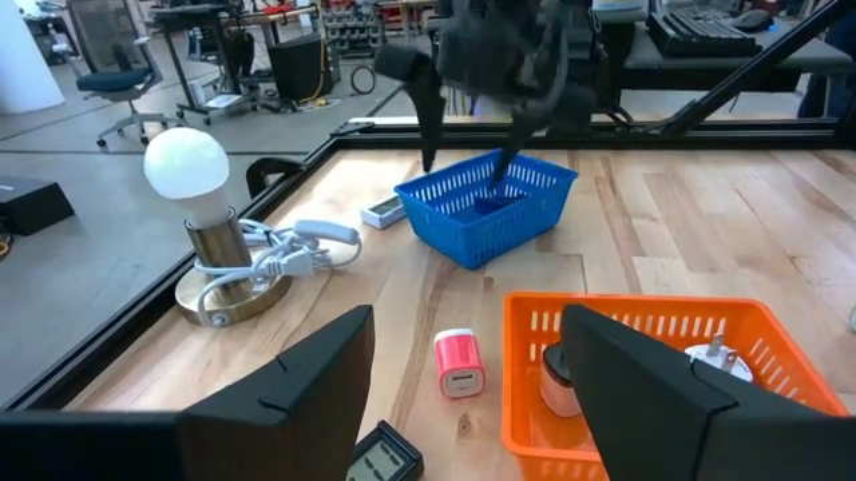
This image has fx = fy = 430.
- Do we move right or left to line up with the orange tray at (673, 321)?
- right
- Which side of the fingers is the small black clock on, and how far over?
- left by 3.4 cm
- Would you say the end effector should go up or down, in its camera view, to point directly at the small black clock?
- down
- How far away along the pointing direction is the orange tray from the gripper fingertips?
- about 13.5 cm
